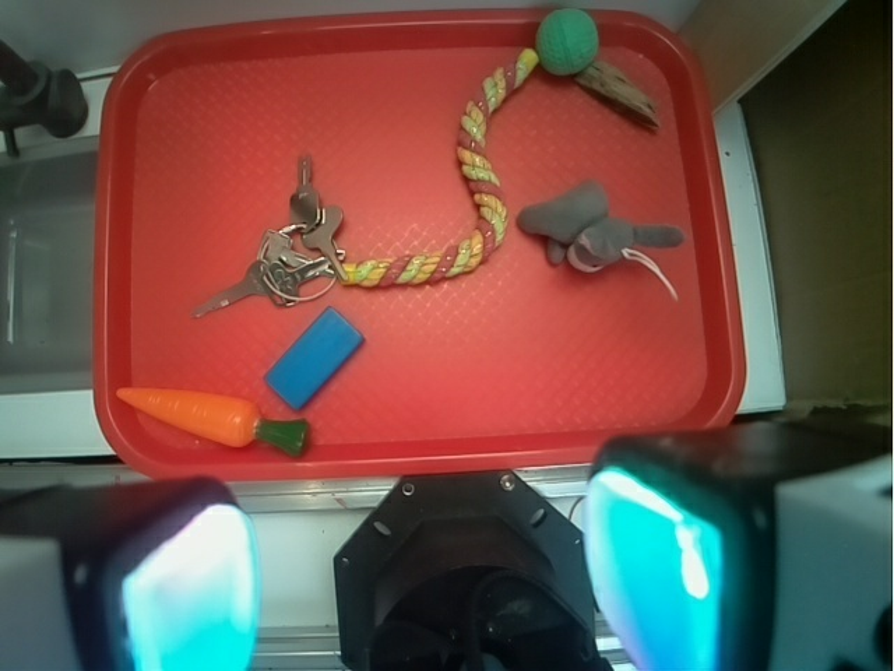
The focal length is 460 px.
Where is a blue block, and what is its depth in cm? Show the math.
Pixel: (314, 358)
Endpoints: (280, 396), (348, 322)
Size in pixels = √((348 - 280)² + (396 - 322)²) = 100 px
Real size ≈ 5.9 cm
Distance = focal length · real size / size in pixels = 460 · 5.9 / 100 = 27.1 cm
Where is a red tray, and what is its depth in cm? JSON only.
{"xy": [419, 459], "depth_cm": 25.8}
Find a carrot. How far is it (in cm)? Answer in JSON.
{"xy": [210, 415], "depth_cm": 26.4}
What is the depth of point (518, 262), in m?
0.281
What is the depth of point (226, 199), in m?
0.290
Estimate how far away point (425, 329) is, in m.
0.279
